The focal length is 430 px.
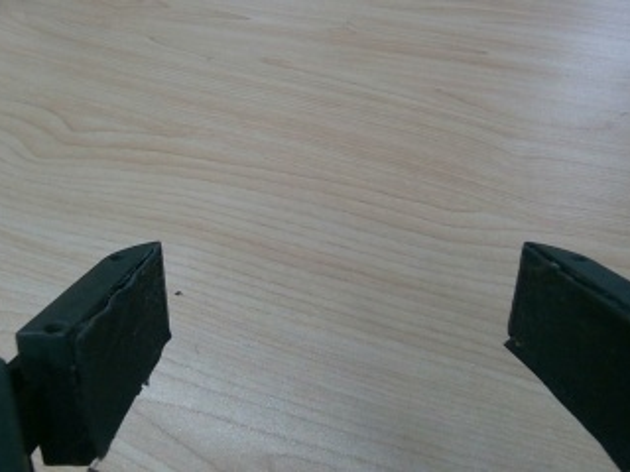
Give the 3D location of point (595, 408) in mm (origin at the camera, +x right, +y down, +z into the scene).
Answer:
(49, 30, 77)

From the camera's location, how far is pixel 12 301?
16.7 centimetres

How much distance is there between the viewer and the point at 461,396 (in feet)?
0.484

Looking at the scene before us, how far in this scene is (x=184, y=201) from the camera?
0.666 feet

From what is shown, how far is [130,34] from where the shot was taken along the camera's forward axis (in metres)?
0.309

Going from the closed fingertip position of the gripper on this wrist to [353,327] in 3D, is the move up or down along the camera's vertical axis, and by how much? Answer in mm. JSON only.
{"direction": "down", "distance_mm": 28}

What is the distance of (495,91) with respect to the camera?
26.4 centimetres

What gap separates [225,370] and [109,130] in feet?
0.529

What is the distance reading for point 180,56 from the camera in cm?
28.9

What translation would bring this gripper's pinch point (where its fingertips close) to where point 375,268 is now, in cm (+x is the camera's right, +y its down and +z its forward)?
(2.0, 0.7, 6.8)

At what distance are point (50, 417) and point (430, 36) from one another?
322mm

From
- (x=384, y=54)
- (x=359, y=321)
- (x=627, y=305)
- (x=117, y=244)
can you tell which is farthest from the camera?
(x=384, y=54)

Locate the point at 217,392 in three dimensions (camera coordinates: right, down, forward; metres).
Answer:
(-0.034, 0.054, 0.147)

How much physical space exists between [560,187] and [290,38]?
0.668 feet

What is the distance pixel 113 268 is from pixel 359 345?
0.331 ft

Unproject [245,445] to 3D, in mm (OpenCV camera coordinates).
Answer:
(-23, 67, 136)

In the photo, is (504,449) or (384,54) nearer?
(504,449)

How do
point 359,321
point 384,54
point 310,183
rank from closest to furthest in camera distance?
point 359,321
point 310,183
point 384,54

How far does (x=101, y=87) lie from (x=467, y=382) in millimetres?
264

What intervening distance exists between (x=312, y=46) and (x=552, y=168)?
0.175m

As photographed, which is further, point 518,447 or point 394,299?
point 394,299

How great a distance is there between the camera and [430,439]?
0.138 metres

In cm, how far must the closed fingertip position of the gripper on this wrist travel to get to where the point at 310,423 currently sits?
6.3

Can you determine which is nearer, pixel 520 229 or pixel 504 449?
pixel 504 449

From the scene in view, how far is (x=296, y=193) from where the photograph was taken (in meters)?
0.207

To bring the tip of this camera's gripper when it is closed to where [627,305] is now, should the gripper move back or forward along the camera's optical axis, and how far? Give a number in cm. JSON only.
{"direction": "back", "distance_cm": 4.2}

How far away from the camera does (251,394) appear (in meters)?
0.146
